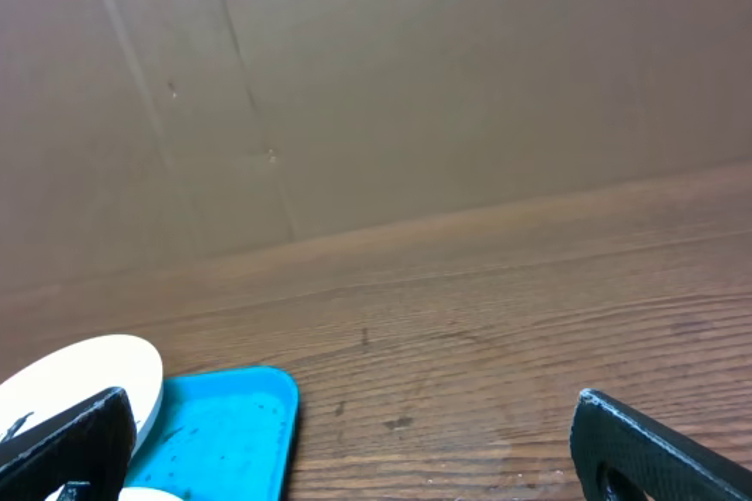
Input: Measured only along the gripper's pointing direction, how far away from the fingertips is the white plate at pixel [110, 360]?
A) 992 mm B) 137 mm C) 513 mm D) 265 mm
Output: D) 265 mm
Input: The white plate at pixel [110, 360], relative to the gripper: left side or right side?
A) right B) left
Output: B) left
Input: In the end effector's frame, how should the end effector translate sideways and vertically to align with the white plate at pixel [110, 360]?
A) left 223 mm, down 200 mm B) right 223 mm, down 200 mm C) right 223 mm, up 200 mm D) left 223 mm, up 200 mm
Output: A) left 223 mm, down 200 mm
